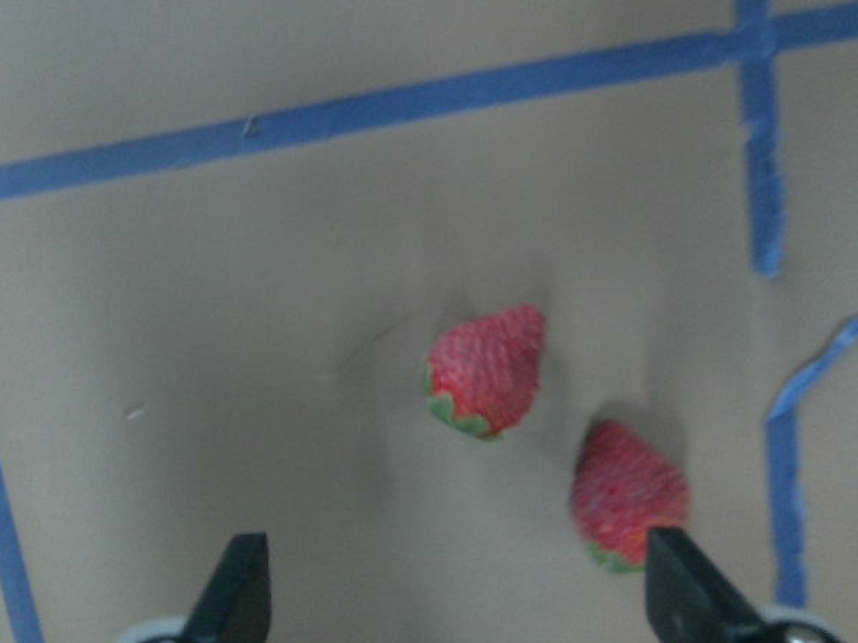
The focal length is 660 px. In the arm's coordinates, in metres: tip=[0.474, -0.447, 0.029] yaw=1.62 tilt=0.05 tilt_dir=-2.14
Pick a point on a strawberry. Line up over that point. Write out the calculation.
Strawberry: pixel (481, 365)
Going straight down, the gripper lands at: (451, 495)
Gap right in the picture ≈ 0.009 m
Gap up in the picture ≈ 0.042 m
Picture right, in the arm's axes = (cos(yaw), sin(yaw)) = (cos(1.62), sin(1.62)) = (-0.049, 0.999)
Picture up, in the arm's axes = (-sin(yaw), cos(yaw)) = (-0.999, -0.049)
Move = gap right × picture right + gap up × picture up = 0.009 × (-0.049, 0.999) + 0.042 × (-0.999, -0.049) = (-0.042, 0.007) m
Target = tip + move = (0.474, -0.447) + (-0.042, 0.007) = (0.432, -0.440) m
Distance to move = √((-0.042)² + 0.007²) = 0.043 m
Lined up already (within 0.02 m)? 0.043 ≥ 0.02, so no
